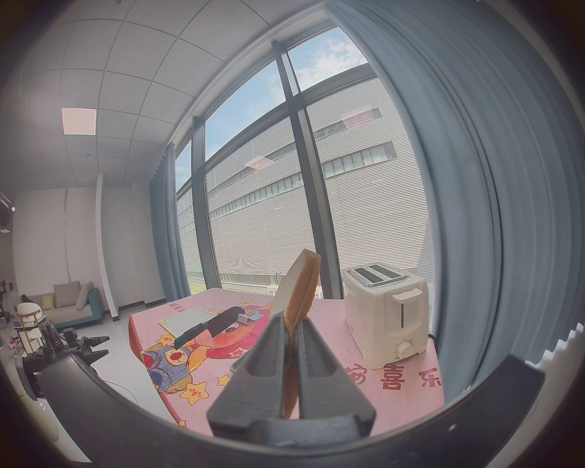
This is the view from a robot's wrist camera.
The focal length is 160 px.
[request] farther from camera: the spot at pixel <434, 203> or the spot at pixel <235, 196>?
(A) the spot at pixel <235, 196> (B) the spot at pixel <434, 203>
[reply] A
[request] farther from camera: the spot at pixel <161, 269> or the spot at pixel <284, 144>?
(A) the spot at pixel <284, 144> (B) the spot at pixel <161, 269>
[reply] B
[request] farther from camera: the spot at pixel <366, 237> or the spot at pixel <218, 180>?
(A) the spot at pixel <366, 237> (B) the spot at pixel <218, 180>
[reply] B
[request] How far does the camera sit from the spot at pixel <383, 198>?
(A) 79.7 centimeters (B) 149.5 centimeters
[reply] A
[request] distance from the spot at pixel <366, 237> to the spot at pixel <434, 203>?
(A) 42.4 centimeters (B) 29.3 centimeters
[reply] A
